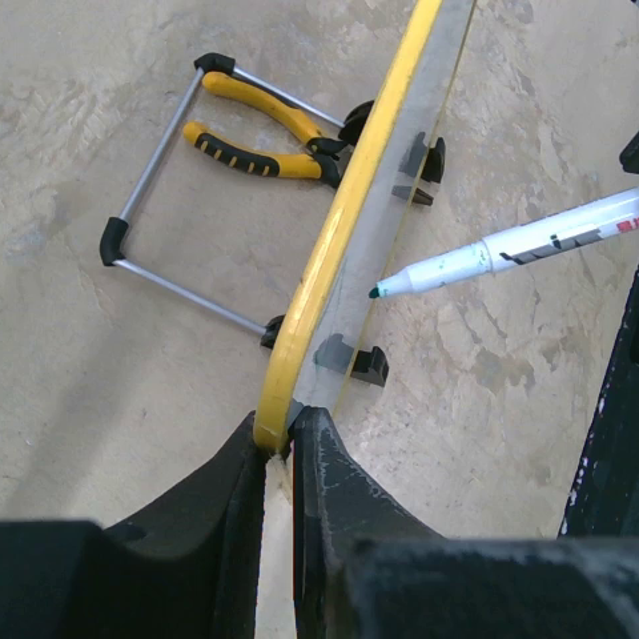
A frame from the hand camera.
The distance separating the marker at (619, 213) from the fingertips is ten centimetres.
